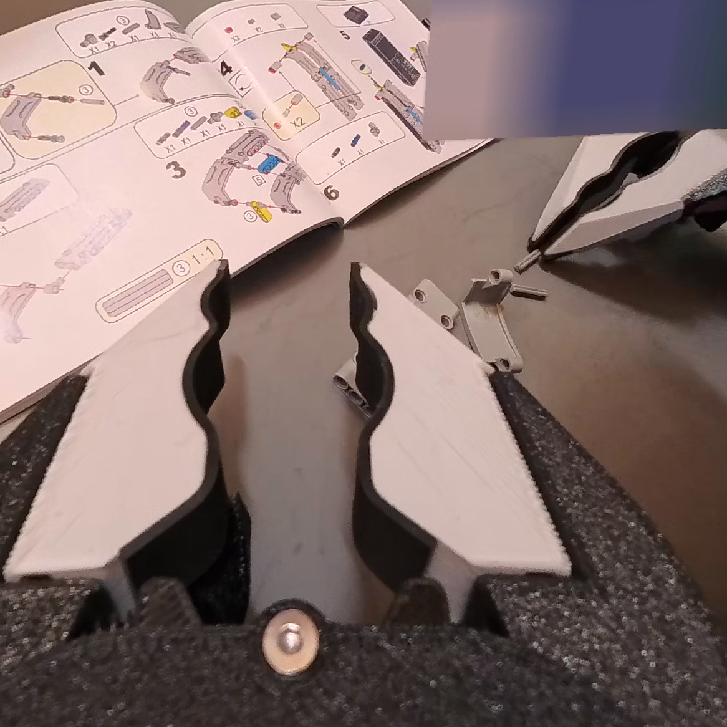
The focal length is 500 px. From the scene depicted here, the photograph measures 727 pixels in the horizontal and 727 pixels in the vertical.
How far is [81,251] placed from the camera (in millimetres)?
154

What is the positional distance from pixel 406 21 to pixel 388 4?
0.056ft

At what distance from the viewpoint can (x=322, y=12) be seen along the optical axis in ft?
0.899

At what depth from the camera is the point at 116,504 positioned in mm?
67

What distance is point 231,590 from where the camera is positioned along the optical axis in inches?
6.00

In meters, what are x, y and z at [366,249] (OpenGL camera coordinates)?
(0.000, 0.055, -0.233)

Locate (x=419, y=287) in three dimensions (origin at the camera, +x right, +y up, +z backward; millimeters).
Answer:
(23, 36, -230)

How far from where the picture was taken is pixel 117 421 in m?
0.079

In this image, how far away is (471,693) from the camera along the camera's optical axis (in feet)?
0.174

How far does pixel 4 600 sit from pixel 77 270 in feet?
0.408

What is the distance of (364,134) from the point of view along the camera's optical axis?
0.244 m

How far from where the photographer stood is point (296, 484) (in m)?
0.175

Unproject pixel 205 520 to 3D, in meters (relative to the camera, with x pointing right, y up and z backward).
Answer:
(-0.023, -0.022, -0.070)

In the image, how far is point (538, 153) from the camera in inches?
13.41
